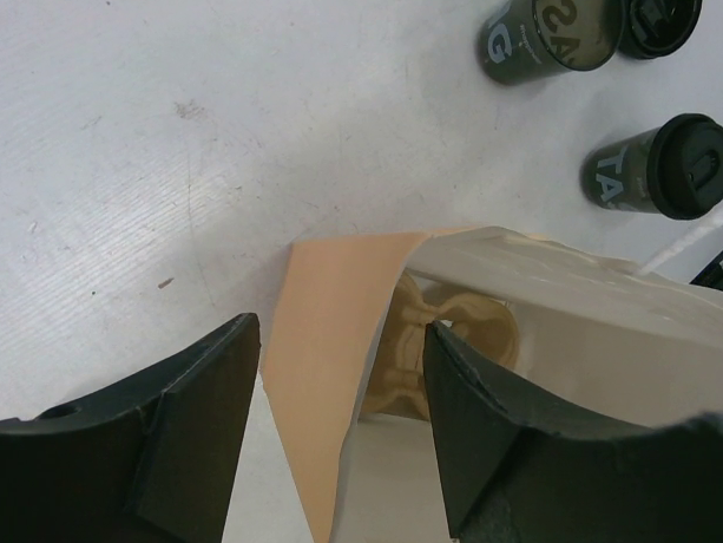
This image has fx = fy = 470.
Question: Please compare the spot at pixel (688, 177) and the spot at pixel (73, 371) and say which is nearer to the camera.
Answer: spot at pixel (73, 371)

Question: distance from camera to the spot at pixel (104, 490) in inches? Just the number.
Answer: 2.4

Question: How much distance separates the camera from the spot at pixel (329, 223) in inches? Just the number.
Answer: 15.4

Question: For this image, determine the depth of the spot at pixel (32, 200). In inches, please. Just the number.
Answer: 12.3

